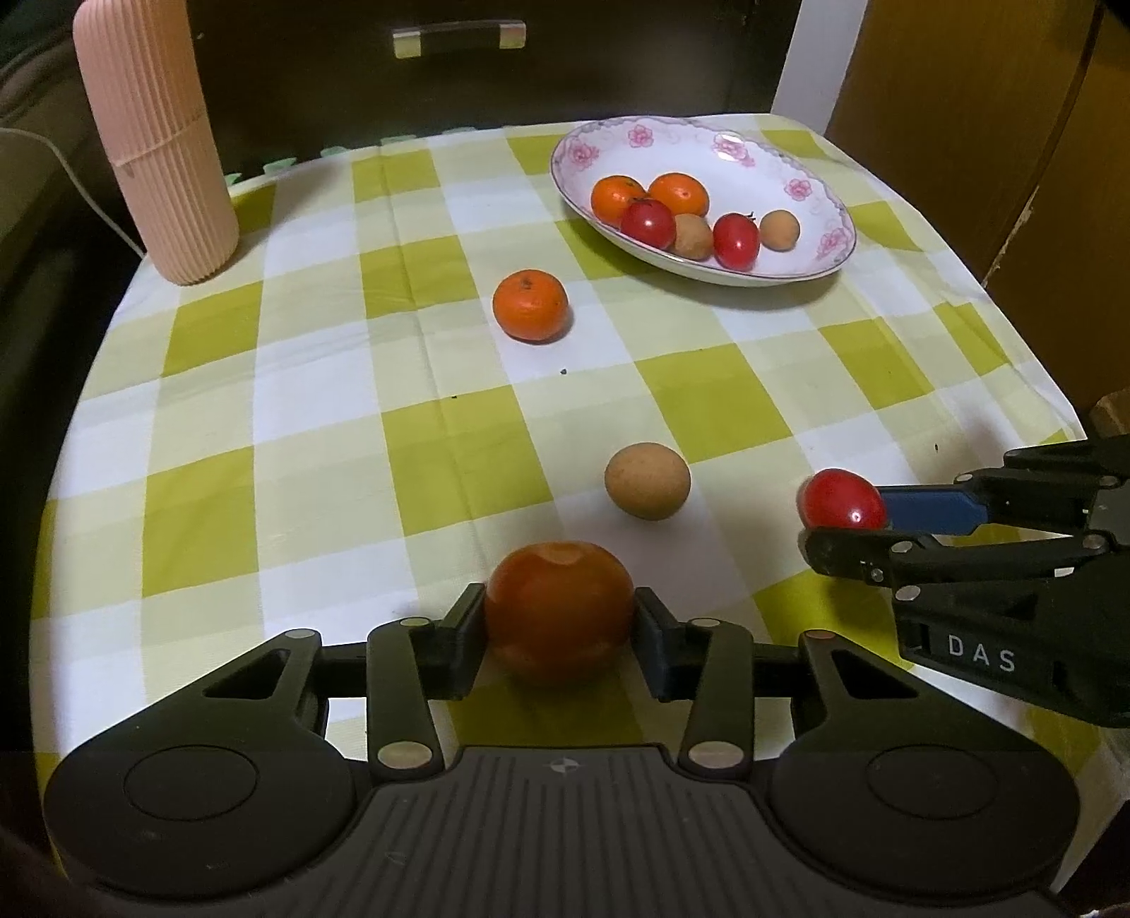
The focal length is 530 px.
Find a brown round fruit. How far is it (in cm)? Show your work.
Location: (647, 481)
Opposite edges: (609, 461), (686, 499)
Size in pixels = sqrt((686 - 609)^2 + (499 - 461)^2) = 86 px
Real size: about 3.0 cm
Distance from the camera = focal length * real size / size in pixels = 530 * 3.0 / 86 = 18.5 cm
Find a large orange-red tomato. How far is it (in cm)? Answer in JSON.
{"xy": [558, 611], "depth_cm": 12.3}
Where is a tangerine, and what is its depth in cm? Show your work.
Location: (530, 306)
Opposite edges: (495, 318), (567, 297)
Size in pixels = sqrt((567 - 495)^2 + (318 - 297)^2) = 75 px
Real size: about 3.2 cm
Distance from the camera = focal length * real size / size in pixels = 530 * 3.2 / 75 = 22.6 cm
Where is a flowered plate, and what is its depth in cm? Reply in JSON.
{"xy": [813, 181], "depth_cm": 27.8}
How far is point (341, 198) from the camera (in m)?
0.278
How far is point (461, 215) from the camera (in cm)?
27.4
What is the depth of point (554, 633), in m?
0.122
